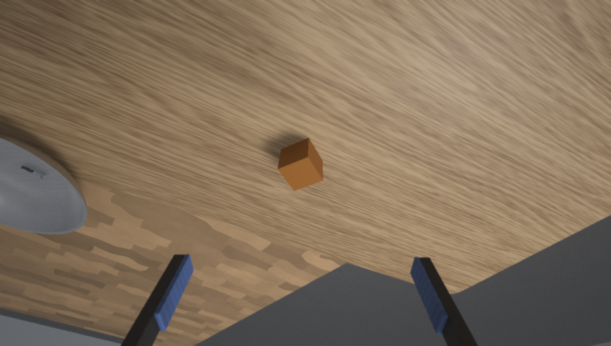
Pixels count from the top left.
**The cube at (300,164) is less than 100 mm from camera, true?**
no

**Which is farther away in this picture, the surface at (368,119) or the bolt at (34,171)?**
the bolt at (34,171)

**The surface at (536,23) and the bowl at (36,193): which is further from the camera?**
the bowl at (36,193)

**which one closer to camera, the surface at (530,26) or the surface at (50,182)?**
the surface at (530,26)

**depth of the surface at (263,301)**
430 mm

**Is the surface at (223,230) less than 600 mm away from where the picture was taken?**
yes

